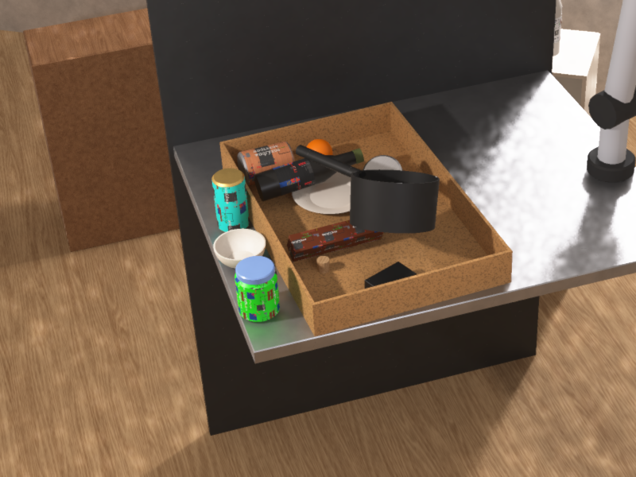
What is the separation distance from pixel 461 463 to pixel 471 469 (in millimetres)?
31

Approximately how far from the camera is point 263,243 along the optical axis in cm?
262.7

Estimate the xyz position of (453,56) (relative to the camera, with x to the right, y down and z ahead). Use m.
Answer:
(0.314, -0.423, 3.074)

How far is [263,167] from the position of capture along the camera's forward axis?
2806mm

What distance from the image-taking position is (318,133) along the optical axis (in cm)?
292.5

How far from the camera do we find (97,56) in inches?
152.32

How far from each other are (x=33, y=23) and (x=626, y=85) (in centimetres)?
334.3

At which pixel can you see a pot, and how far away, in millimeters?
[385,197], 2466 millimeters

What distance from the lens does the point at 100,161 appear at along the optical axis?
407.2 cm

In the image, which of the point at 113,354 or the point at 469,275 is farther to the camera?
the point at 113,354

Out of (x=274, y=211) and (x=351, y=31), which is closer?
(x=274, y=211)

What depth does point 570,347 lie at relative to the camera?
3741mm

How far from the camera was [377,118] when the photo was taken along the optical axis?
2958 millimetres

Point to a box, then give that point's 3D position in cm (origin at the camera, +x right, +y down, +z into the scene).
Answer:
[328,240], at (2.1, 0.4, 260.1)

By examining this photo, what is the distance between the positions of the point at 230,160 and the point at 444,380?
3.792 ft

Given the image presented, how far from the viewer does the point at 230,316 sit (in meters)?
3.324

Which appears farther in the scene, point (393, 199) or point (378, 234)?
point (378, 234)

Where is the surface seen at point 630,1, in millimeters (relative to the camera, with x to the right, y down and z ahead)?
(597, -454, 2537)

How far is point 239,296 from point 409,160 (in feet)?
2.014
